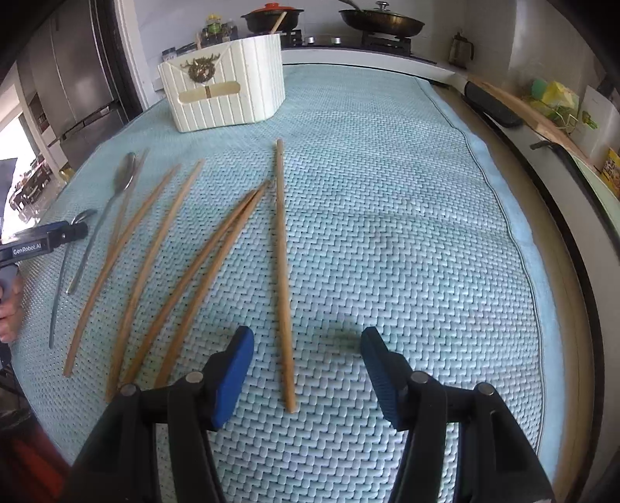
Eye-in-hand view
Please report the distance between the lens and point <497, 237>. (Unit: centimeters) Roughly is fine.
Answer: 16 cm.
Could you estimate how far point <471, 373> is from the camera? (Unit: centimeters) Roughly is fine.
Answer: 11 cm.
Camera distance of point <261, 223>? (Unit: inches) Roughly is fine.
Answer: 7 in.
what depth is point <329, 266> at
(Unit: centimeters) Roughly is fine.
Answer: 15 cm.
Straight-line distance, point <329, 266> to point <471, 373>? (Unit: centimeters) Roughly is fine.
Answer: 11 cm.
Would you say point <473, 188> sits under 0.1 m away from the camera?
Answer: No.
